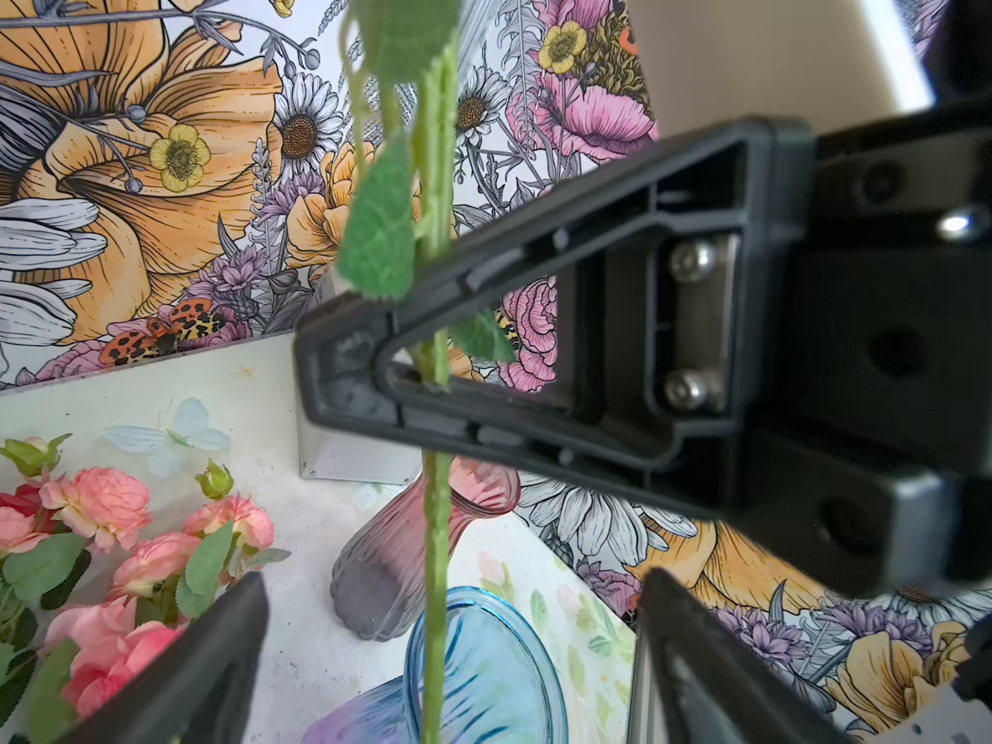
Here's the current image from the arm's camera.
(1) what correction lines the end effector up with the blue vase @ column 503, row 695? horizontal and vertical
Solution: right by 26 millimeters, down by 197 millimeters
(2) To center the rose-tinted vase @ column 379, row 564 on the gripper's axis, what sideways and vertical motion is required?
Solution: left by 76 millimeters, down by 253 millimeters
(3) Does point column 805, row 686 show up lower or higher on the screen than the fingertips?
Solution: lower
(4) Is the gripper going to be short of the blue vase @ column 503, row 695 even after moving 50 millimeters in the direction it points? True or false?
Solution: true
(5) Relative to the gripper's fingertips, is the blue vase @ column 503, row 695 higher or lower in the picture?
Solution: lower
